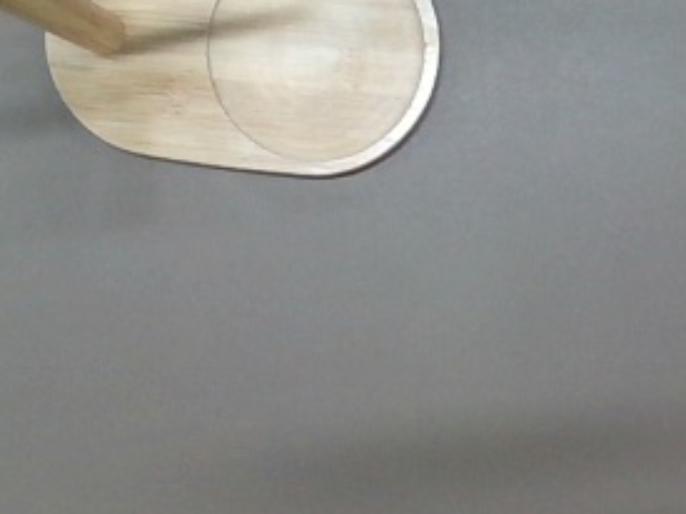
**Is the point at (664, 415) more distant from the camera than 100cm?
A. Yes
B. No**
B

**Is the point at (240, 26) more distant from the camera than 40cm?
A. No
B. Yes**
B

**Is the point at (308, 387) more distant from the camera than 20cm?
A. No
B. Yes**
B

